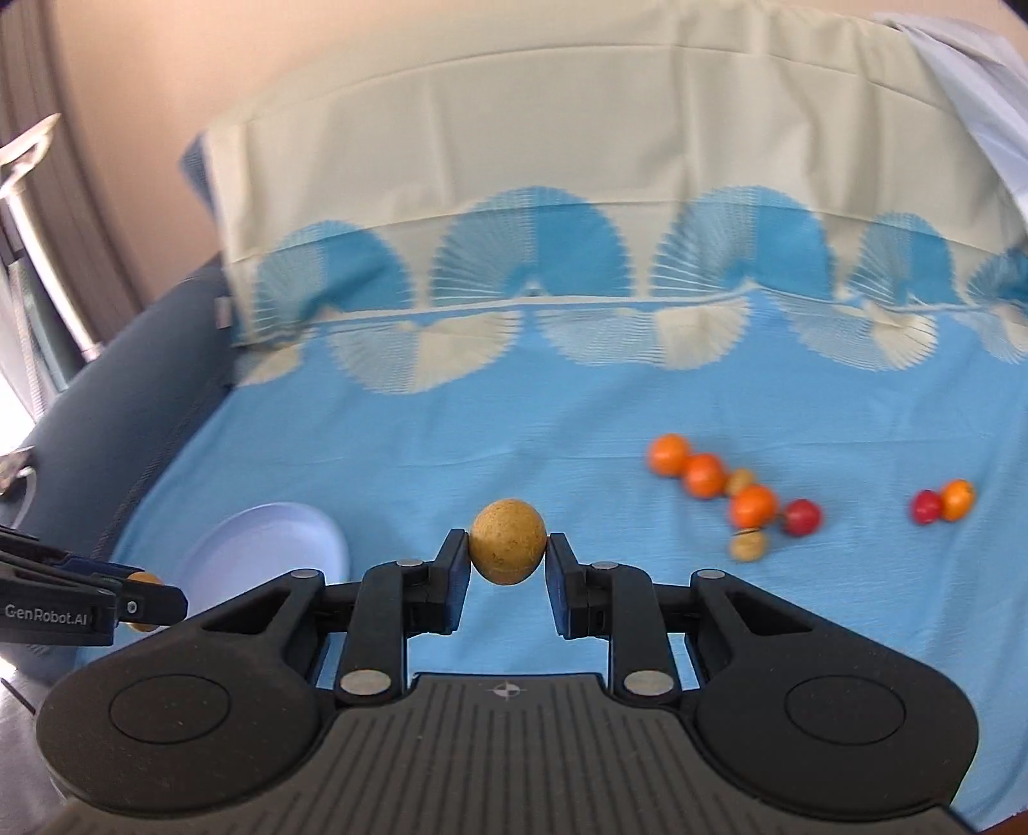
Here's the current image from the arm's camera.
Does a tool sliding straight from the small orange at pixel 665,456 to the brownish-yellow round fruit at pixel 508,532 move toward the image's left edge?
(A) no
(B) yes
B

After a quarter turn clockwise, is the small orange at pixel 665,456 below or above the brownish-yellow round fruit at pixel 508,532?
(A) above
(B) below
B

If you moved straight from the lens to each object at the same pace, which trip, to the brownish-yellow round fruit at pixel 508,532 or the small orange at pixel 665,456, would be slower?
(A) the small orange
(B) the brownish-yellow round fruit
A

To bring the camera into contact with one of the brownish-yellow round fruit at pixel 508,532 or the small orange at pixel 665,456, which needs less travel?
(A) the small orange
(B) the brownish-yellow round fruit
B

